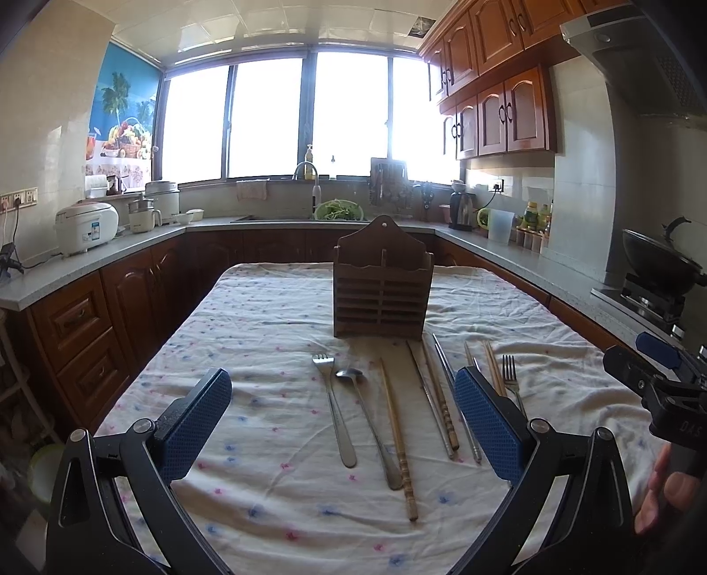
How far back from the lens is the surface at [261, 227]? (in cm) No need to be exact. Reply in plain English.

Maybe 138 cm.

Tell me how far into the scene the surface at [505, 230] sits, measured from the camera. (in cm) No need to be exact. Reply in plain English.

108 cm.

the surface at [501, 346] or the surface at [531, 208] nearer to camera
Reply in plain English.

The surface at [501, 346], I think.

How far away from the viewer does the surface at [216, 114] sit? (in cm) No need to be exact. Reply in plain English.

It's roughly 175 cm from the lens.

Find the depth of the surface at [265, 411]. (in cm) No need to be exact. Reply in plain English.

It's roughly 26 cm from the lens.

